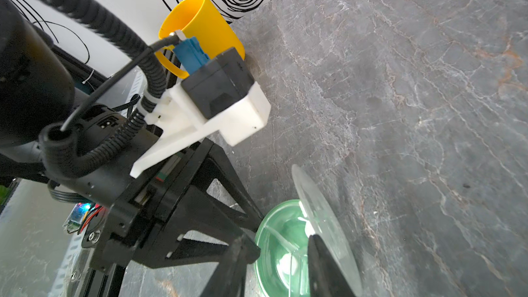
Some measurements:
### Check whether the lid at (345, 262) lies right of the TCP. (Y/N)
Y

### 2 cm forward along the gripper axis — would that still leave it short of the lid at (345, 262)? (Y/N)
Y

